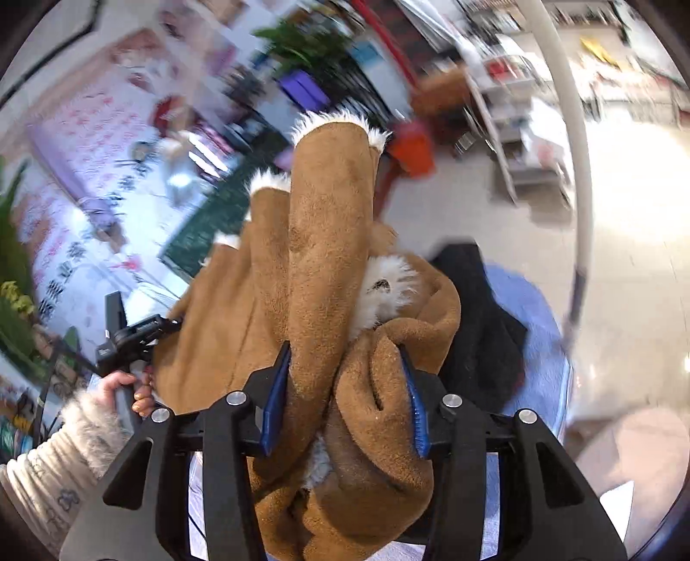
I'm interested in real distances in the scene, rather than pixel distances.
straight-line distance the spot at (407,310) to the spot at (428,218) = 1.74 meters.
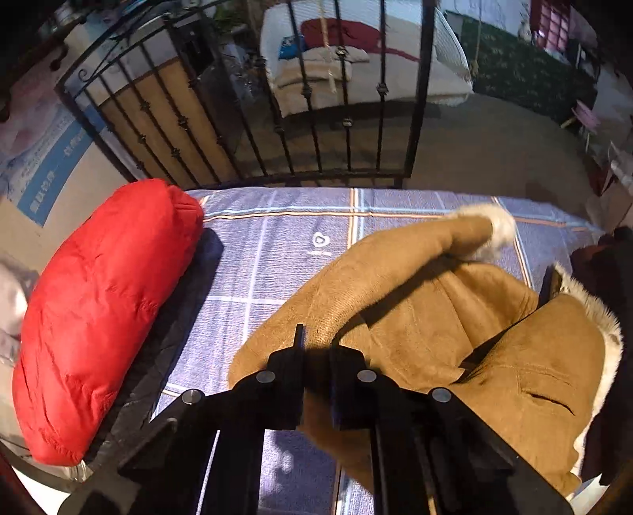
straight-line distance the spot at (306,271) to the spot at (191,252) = 0.17 meters.
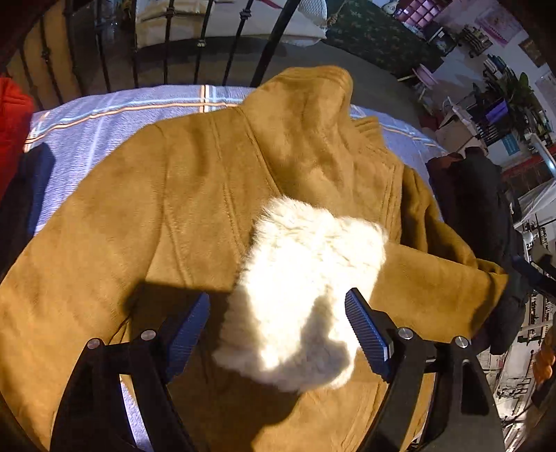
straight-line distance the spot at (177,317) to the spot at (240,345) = 0.08 meters.
